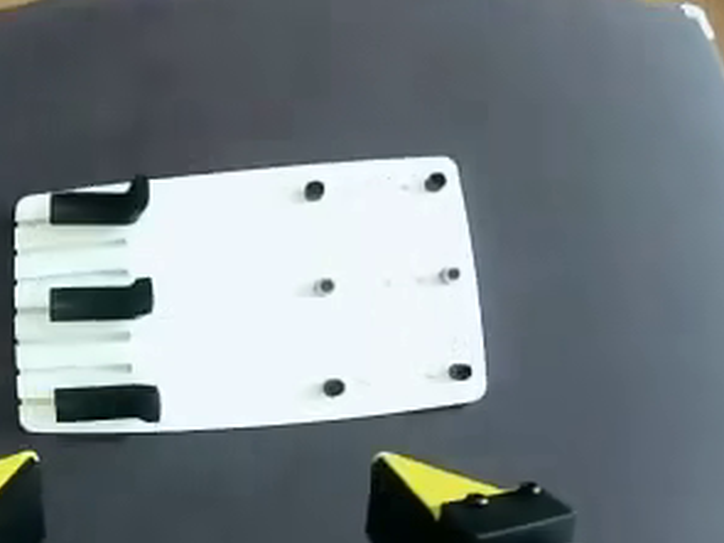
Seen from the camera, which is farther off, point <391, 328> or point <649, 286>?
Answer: point <649, 286>
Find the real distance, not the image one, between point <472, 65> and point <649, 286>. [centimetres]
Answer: 21
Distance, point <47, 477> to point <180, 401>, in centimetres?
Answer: 11
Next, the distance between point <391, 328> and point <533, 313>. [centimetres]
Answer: 10
